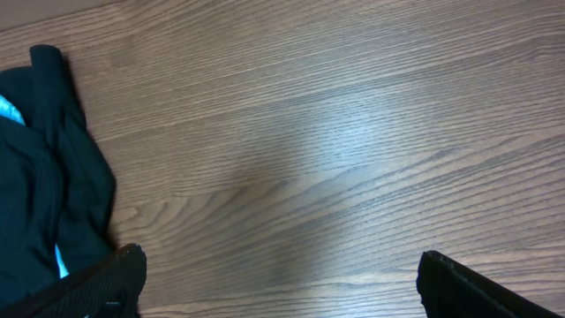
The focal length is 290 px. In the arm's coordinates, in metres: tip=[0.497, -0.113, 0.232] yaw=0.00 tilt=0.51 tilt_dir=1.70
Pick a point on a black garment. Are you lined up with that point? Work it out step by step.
Black garment: at (57, 184)
Where the gripper would land: (296, 198)
Gap right in the image ≈ -0.263 m
Gap up in the image ≈ 0.014 m
Image right, in the arm's axes = (cos(yaw), sin(yaw)) = (cos(0.00), sin(0.00)) = (1.000, 0.000)
Image up, in the arm's axes = (-sin(yaw), cos(yaw)) = (0.000, 1.000)
Move = gap right × image right + gap up × image up = -0.263 × (1.000, 0.000) + 0.014 × (0.000, 1.000) = (-0.263, 0.014) m
New position = tip + move = (0.497, -0.113) + (-0.263, 0.014) = (0.234, -0.099) m
Distance to move = √((-0.263)² + 0.014²) = 0.263 m
Lined up (within 0.02 m)? 0.263 ≥ 0.02, so no
